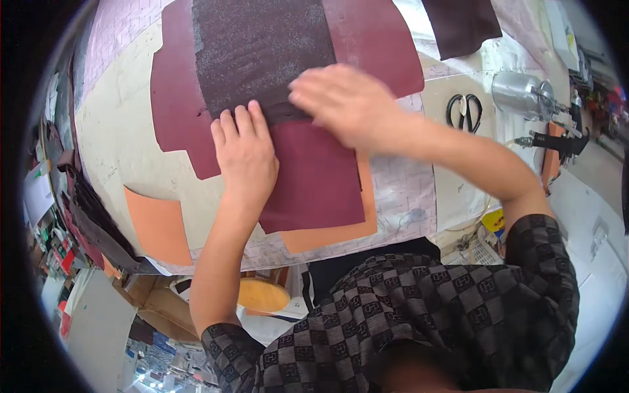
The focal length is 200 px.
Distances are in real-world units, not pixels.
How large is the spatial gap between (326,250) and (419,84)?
0.41 meters

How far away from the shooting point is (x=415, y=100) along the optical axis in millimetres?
318

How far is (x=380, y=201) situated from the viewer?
420 millimetres

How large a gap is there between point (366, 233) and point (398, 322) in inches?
11.20

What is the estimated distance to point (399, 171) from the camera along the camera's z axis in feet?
1.29

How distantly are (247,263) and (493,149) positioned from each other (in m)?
0.57

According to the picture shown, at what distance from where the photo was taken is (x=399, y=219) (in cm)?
44.8

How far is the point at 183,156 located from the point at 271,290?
2.170 feet

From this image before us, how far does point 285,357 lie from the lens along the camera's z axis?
17.8cm

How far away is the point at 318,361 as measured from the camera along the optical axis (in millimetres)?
177

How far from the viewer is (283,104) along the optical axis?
29.6cm

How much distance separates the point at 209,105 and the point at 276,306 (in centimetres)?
87.5

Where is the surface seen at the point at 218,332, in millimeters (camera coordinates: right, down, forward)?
(-170, 204, 210)

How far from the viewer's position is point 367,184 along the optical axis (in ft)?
1.30

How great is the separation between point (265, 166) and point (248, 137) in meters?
0.05

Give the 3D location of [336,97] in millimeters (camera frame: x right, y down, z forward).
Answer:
(5, -119, 224)

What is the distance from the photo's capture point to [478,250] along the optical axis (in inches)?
63.35

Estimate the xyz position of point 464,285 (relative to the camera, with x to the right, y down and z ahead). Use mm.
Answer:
(153, 105, 178)
